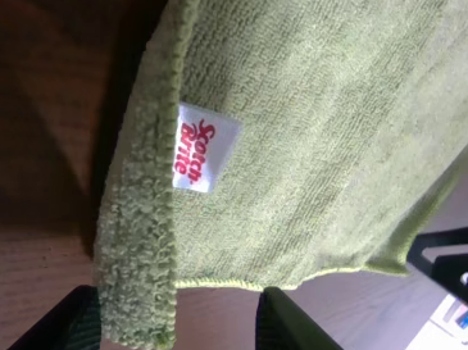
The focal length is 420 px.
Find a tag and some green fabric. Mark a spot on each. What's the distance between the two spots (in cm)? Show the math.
Tag: pixel (207, 128), depth ≈ 11.3 cm
Green fabric: pixel (364, 37), depth ≈ 14.3 cm
Difference across the image ≈ 6.6 cm
Depth difference = 14.3 - 11.3 = 3.0 cm
Straight-line distance = sqrt(difference across the image^2 + depth difference^2) = sqrt(6.6^2 + 3.0^2) = 7.2 cm
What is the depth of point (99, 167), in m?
0.10
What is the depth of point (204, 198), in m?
0.13
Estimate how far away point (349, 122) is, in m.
0.17
